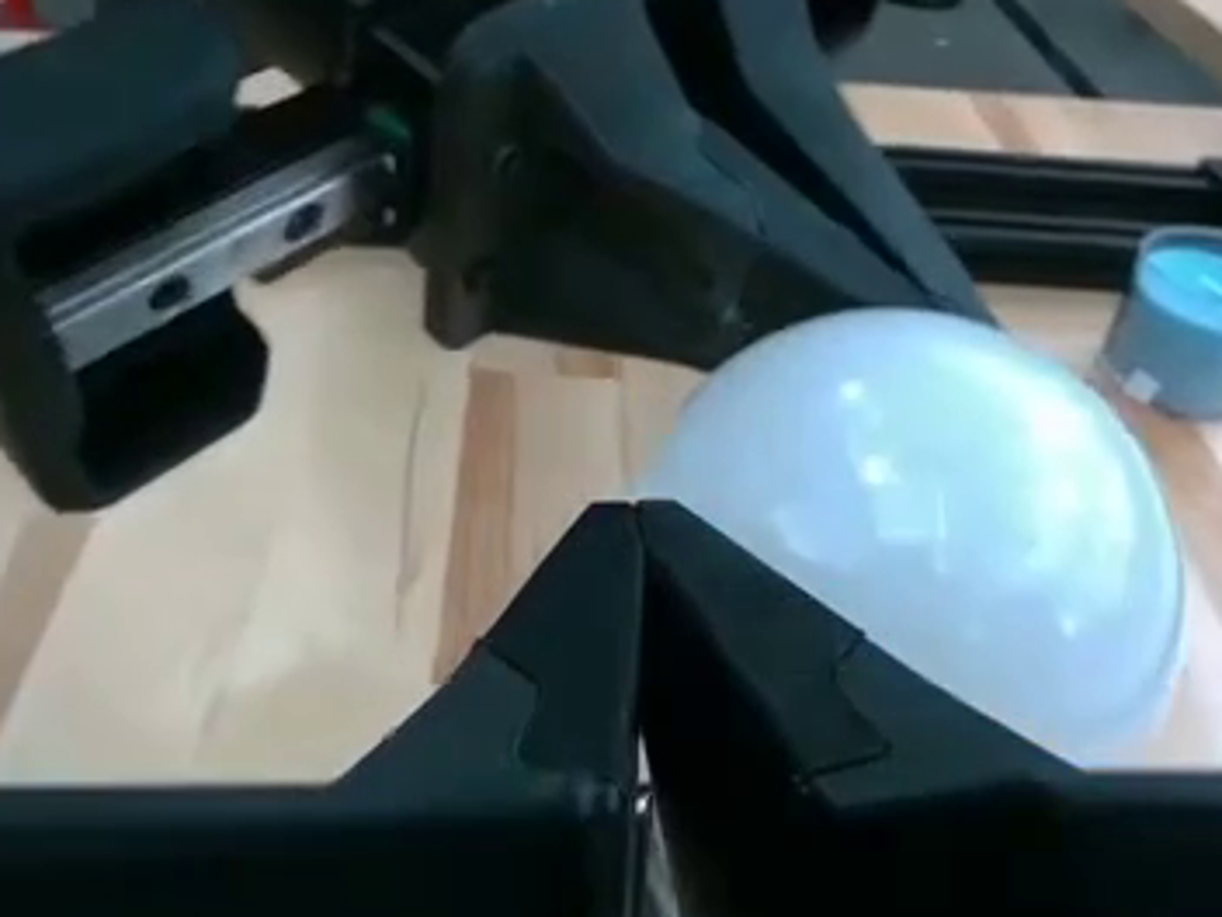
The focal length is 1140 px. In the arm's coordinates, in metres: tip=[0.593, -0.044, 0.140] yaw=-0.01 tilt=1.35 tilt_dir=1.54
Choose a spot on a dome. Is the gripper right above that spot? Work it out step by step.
Dome: pixel (946, 522)
Where the gripper would land: below the picture
Gap right in the picture ~ 0.030 m
Gap up in the picture ~ 0.007 m
Picture right, in the arm's axes = (cos(yaw), sin(yaw)) = (cos(-0.01), sin(-0.01)) = (1.000, -0.010)
Picture up, in the arm's axes = (-sin(yaw), cos(yaw)) = (0.010, 1.000)
Move = gap right * picture right + gap up * picture up = 0.030 * (1.000, -0.010) + 0.007 * (0.010, 1.000) = (0.030, 0.007) m
New position = tip + move = (0.593, -0.044) + (0.030, 0.007) = (0.623, -0.037) m
Distance to move = sqrt(0.030**2 + 0.007**2) = 0.031 m
Lined up (within 0.02 m)? 0.031 >= 0.02, so no
